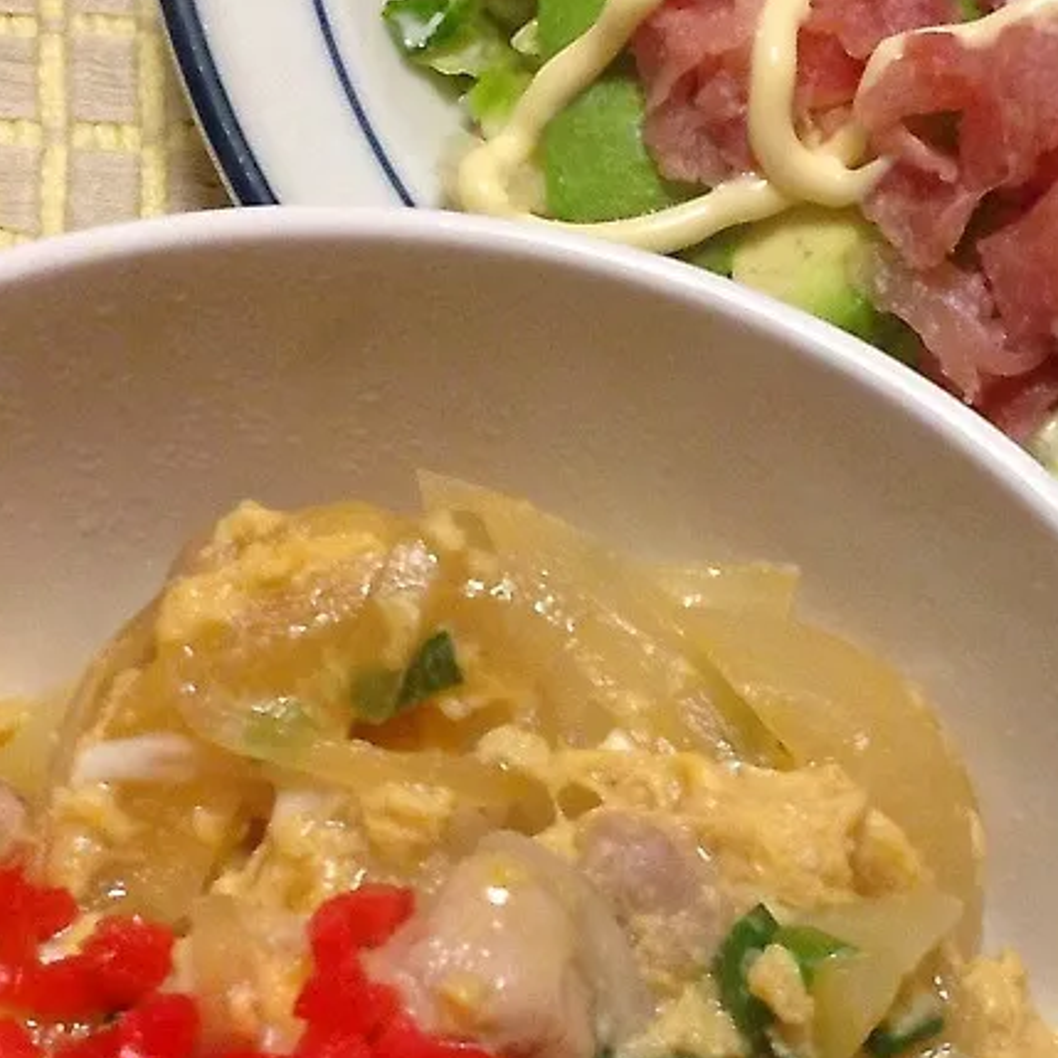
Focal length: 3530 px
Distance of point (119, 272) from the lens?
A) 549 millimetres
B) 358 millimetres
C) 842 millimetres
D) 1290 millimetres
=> B)
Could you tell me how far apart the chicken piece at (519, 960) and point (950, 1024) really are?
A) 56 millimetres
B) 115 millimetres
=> A)
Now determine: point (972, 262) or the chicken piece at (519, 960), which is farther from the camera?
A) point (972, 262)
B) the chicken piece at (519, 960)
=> A)
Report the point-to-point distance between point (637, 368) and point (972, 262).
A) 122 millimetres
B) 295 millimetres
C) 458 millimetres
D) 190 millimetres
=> A)
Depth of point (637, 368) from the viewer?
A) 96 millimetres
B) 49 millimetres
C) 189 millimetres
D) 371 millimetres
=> D)
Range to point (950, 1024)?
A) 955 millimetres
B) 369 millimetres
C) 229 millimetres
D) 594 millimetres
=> B)
